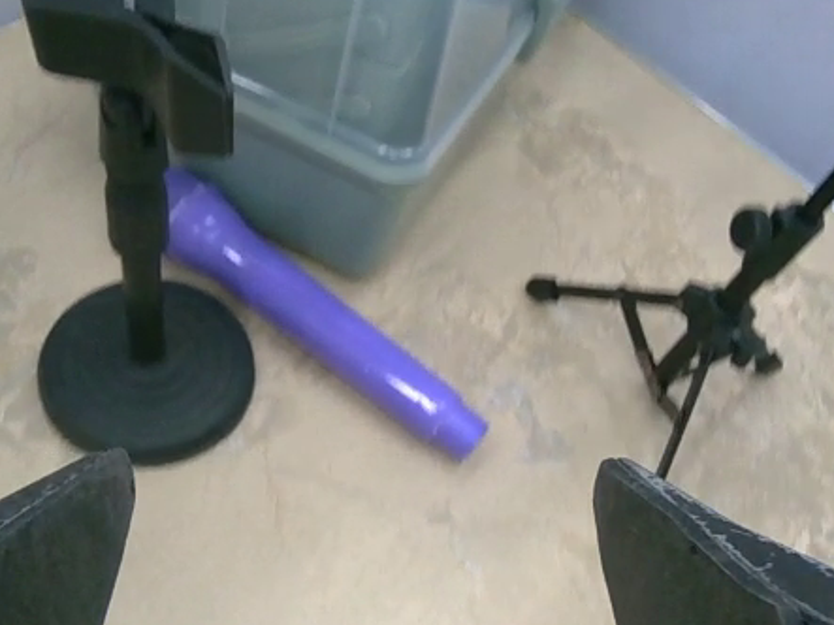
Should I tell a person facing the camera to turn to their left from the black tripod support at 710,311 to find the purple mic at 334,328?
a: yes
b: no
b
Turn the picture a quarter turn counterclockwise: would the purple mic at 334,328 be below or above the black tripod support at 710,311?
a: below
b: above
a
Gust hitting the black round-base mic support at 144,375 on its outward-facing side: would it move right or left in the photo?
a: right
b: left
a
